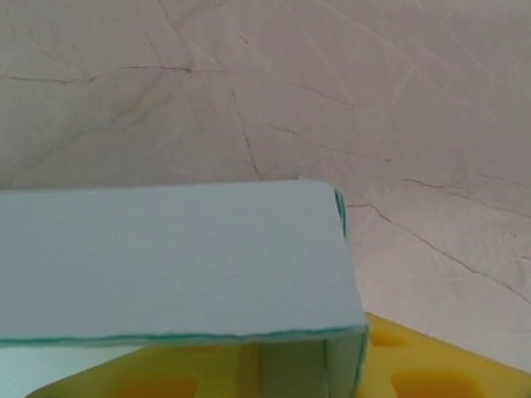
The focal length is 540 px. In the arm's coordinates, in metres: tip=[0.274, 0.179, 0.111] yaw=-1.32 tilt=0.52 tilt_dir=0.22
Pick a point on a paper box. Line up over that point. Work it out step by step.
Paper box: pixel (99, 281)
Spot straight below the gripper: (286, 253)
Offset right in the picture ~ -0.029 m
Offset up in the picture ~ 0.014 m, after correcting for the viewing angle (in raw pixels, the point is below the landing spot)
Picture right, in the arm's axes = (cos(yaw), sin(yaw)) = (cos(-1.32), sin(-1.32)) = (0.248, -0.969)
Picture up, in the arm's axes = (-sin(yaw), cos(yaw)) = (0.969, 0.248)
Move = offset right * picture right + offset up * picture up = -0.029 * (0.248, -0.969) + 0.014 * (0.969, 0.248) = (0.006, 0.032) m
New position = tip + move = (0.274, 0.179) + (0.006, 0.032) = (0.280, 0.211) m
Distance to move = sqrt(0.006**2 + 0.032**2) = 0.033 m
Lined up already (within 0.02 m)? 0.033 >= 0.02, so no
